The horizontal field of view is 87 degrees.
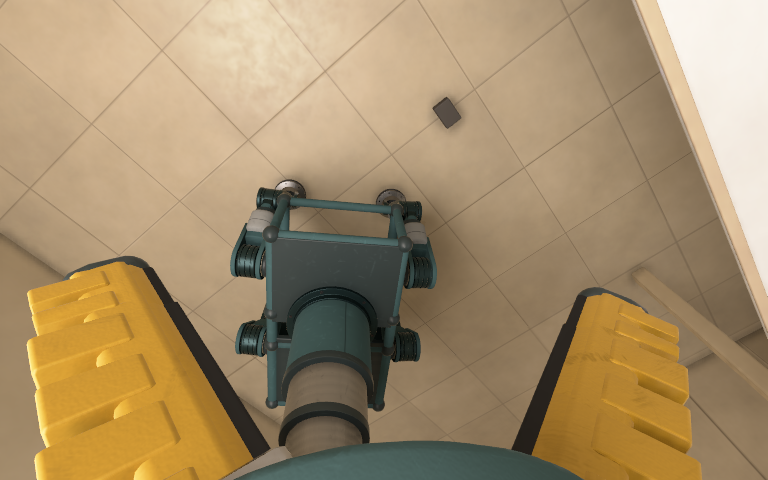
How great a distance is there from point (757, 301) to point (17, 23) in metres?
1.66

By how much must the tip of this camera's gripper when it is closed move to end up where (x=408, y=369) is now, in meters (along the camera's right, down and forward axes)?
(0.103, 0.506, 1.533)

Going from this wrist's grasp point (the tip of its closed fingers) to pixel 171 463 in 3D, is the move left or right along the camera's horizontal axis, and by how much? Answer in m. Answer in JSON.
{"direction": "left", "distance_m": 0.026}

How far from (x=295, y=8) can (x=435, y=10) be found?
0.36 meters

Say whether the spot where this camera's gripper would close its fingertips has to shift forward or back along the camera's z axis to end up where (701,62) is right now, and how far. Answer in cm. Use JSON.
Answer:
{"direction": "forward", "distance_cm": 32.4}

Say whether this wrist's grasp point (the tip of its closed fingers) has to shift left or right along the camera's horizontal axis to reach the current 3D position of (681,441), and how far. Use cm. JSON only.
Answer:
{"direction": "right", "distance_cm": 5.5}

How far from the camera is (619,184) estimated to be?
1.33m

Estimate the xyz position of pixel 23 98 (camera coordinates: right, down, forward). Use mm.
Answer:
(-971, -381, 1089)

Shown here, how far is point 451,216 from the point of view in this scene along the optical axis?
134.0cm

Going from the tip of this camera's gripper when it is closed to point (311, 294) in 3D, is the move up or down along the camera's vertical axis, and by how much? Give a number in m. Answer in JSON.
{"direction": "down", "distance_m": 0.091}

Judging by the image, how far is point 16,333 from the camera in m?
1.13

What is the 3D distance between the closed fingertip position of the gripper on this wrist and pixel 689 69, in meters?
0.51

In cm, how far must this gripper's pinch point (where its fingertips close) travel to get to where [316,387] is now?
57.8

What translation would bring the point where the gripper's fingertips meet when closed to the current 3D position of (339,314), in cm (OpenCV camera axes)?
(-8.4, 12.4, 67.7)

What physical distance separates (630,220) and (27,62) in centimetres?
185.2

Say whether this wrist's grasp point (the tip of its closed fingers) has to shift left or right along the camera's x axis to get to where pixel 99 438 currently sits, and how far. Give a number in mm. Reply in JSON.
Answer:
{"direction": "left", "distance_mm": 37}

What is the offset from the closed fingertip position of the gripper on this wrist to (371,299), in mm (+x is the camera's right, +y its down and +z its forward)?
(-23, 105, 749)

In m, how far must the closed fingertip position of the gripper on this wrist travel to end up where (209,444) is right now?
0.06

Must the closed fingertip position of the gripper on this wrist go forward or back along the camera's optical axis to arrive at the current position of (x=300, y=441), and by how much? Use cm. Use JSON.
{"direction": "forward", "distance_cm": 46.1}

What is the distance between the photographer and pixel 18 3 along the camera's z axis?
991 mm
